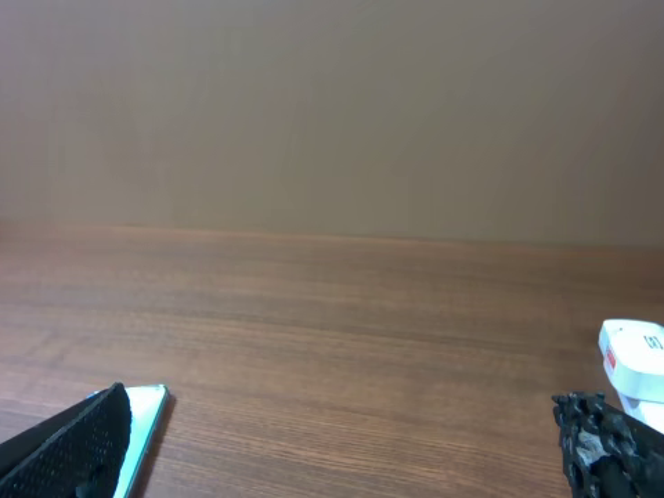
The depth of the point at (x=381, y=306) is 18.9 inches.
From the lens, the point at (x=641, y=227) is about 21.5 inches away.
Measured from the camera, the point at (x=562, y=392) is 13.7 inches away.
